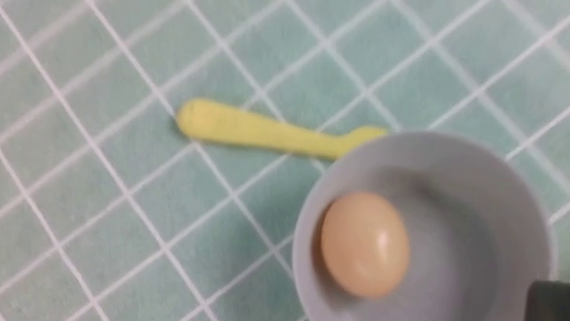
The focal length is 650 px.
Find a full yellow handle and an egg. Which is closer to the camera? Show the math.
Full yellow handle: at (272, 133), depth ≈ 39.6 cm
Egg: at (364, 243), depth ≈ 33.1 cm
Depths: 33.1 < 39.6
Answer: egg
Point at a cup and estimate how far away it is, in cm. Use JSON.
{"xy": [494, 249], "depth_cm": 34.8}
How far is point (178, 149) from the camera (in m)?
0.408
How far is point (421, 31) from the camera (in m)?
0.405
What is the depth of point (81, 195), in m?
0.408
